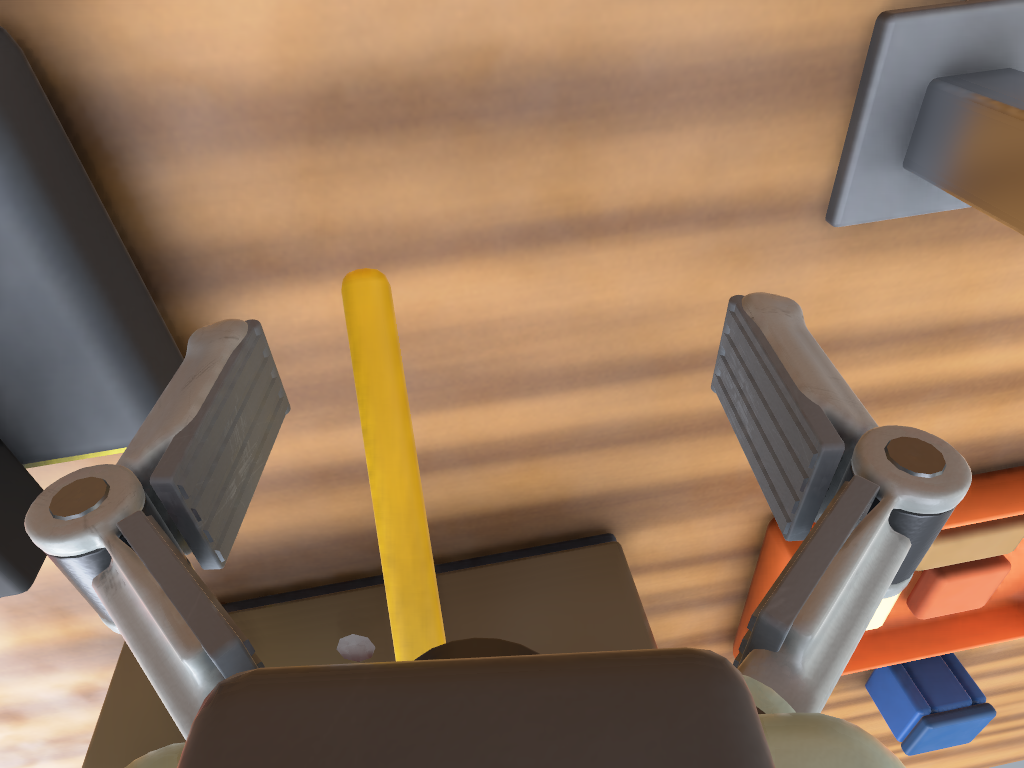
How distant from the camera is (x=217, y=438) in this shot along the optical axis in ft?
0.355

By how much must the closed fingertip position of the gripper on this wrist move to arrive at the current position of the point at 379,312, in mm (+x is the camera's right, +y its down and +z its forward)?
(-24, -8, -10)

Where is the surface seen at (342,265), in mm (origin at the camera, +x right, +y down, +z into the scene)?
(-47, -33, 173)

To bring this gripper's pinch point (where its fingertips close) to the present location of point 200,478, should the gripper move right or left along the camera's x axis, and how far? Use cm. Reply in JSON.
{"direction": "left", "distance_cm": 4.8}

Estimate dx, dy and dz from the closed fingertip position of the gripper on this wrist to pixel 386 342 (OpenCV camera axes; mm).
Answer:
(-22, -1, -10)

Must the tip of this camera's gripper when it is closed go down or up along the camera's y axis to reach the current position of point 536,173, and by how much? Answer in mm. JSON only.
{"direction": "up", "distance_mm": 49}

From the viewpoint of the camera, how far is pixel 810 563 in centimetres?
7.9

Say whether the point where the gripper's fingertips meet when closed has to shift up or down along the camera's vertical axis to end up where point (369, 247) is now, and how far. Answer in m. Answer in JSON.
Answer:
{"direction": "up", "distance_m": 0.030}

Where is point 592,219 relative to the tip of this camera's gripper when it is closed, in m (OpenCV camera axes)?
(0.026, -0.040, 0.041)

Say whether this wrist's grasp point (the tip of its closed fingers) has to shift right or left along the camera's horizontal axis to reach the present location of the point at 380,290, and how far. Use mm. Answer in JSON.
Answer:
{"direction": "left", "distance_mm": 24}

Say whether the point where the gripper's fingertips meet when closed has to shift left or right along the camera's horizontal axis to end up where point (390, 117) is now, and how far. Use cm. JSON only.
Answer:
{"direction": "left", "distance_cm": 2.6}

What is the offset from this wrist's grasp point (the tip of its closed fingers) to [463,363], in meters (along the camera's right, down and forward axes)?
(-0.012, 0.000, 0.065)

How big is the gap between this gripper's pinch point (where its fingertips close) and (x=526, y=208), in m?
0.055

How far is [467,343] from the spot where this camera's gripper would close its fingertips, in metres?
0.062

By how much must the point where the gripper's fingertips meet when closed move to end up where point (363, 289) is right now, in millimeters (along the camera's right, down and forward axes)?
(-27, -12, -10)

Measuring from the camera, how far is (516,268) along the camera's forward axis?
0.599ft

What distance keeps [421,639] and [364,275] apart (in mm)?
73

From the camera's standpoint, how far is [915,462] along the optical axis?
0.090m
